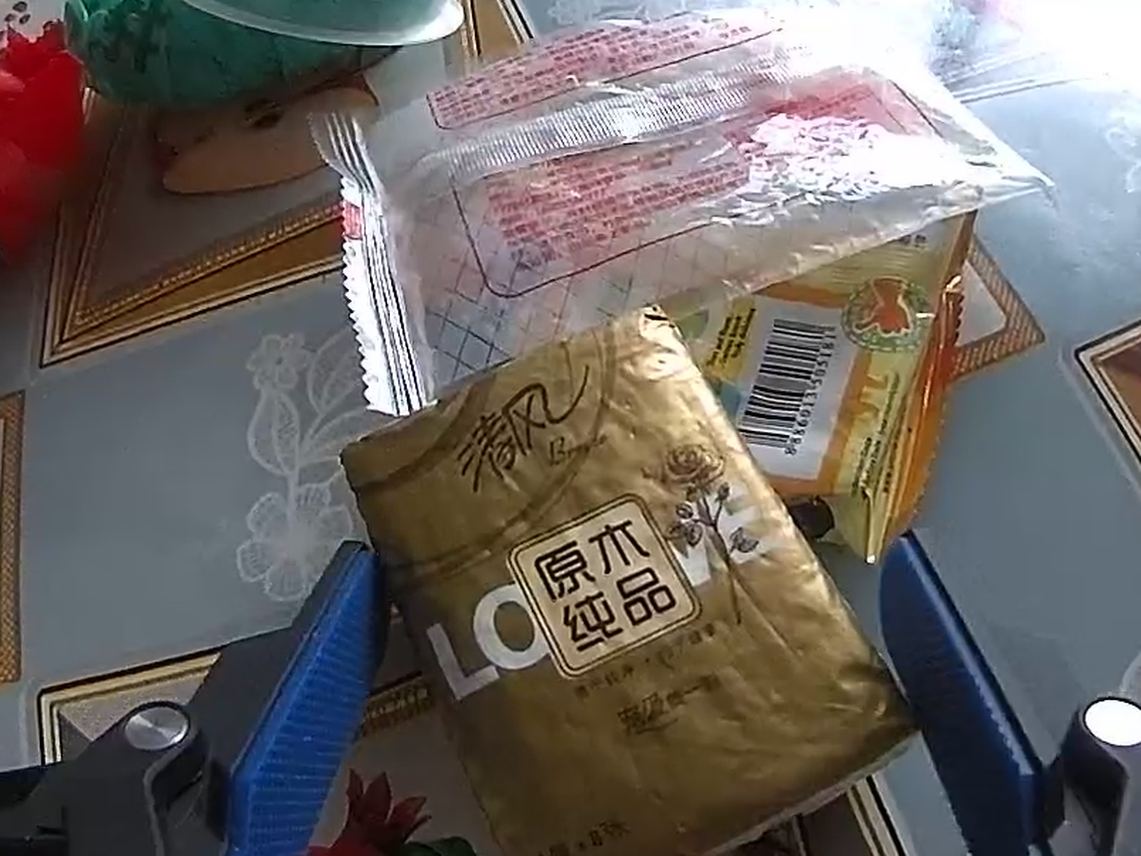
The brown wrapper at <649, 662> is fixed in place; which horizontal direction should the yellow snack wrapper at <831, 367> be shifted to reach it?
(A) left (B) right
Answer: (A) left
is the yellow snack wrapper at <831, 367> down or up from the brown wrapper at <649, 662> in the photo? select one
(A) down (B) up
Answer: (B) up
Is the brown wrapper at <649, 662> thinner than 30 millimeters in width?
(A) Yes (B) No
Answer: (B) No
